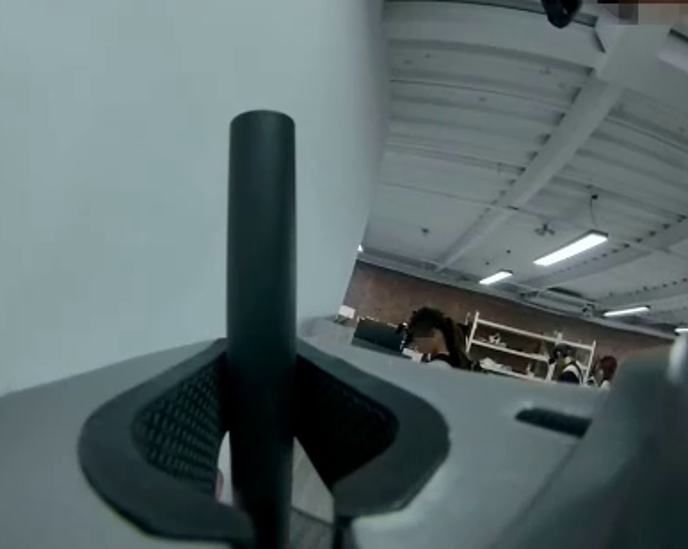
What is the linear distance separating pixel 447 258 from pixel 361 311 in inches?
94.49

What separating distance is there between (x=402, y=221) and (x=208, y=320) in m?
4.525

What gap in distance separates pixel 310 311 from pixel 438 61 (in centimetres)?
177.2

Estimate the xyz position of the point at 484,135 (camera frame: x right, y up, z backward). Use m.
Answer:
(1.274, 1.110, -2.124)

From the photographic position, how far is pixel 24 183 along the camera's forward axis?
9.4 cm

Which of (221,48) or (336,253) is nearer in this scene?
(221,48)

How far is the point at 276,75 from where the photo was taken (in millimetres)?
357

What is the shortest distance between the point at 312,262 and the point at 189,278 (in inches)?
22.38

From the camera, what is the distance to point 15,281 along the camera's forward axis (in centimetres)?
10.8

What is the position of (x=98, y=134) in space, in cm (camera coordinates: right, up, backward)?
(-19.4, 10.9, -13.6)

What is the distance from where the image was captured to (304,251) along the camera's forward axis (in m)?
0.777

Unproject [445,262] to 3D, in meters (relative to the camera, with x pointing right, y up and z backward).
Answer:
(2.138, 0.217, -5.849)

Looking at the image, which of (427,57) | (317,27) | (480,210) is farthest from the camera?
(480,210)

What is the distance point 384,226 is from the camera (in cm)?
514.0

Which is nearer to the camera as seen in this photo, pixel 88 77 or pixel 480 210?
pixel 88 77

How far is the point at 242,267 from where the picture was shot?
0.262ft

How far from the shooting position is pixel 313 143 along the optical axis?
2.004ft

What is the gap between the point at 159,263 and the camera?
25.9 centimetres

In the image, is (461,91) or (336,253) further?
(461,91)

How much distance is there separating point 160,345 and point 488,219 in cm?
391.3

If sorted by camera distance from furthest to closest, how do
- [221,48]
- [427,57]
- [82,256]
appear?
1. [427,57]
2. [221,48]
3. [82,256]

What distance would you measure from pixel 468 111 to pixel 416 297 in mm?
5237

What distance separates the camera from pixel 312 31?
0.426 metres
